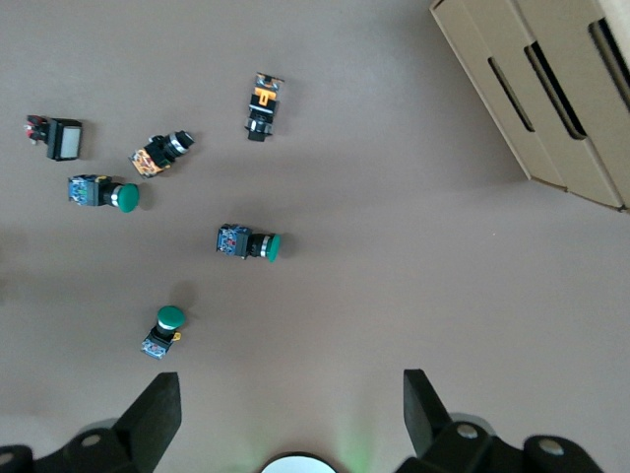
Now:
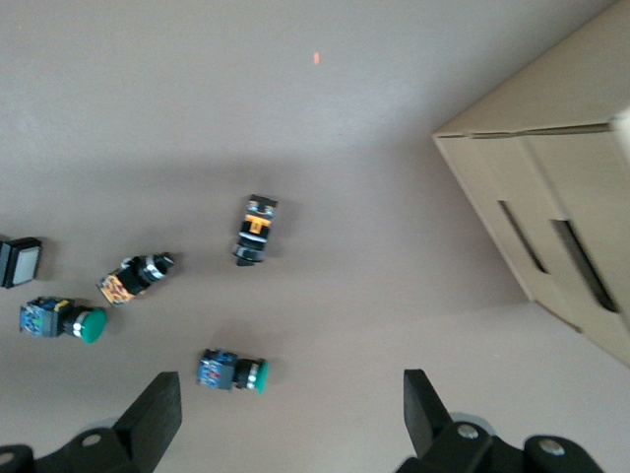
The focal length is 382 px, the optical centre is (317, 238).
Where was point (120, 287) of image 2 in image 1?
[148, 159]
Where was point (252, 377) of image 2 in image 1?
[264, 246]
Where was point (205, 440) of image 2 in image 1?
[226, 310]
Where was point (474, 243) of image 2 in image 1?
[472, 120]
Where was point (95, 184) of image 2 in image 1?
[125, 68]
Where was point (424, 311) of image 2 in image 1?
[423, 189]
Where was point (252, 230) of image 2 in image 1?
[260, 102]
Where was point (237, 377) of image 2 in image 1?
[251, 246]
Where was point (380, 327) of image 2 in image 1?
[381, 204]
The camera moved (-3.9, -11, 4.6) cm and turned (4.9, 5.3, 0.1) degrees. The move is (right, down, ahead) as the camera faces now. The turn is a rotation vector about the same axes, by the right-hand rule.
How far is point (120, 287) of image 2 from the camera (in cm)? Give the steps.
Match in image 1: (148, 159)
Lens distortion: small
Corrected for the turn = (148, 159) rotated by (-4.9, -5.3, -0.1) degrees = (107, 190)
Shift in y = 190 - 287 = -97 px
Pixels from centre = 190 - 238 = -48 px
Depth = (focal length * move down - pixels from centre * move ahead) / shift = (382 * (-11) - (-48) * 4.6) / (-97) = (-4202 - (-220.8)) / (-97) = -3981.2 / (-97) = 41.0 cm
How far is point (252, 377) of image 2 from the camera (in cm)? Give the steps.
Match in image 1: (264, 246)
Lens distortion: small
Corrected for the turn = (264, 246) rotated by (-4.9, -5.3, -0.1) degrees = (227, 279)
Shift in y = 279 - 377 = -98 px
Pixels from centre = 279 - 238 = 41 px
Depth = (focal length * move down - pixels from centre * move ahead) / shift = (382 * (-11) - 41 * 4.6) / (-98) = (-4202 - 188.6) / (-98) = -4390.6 / (-98) = 44.8 cm
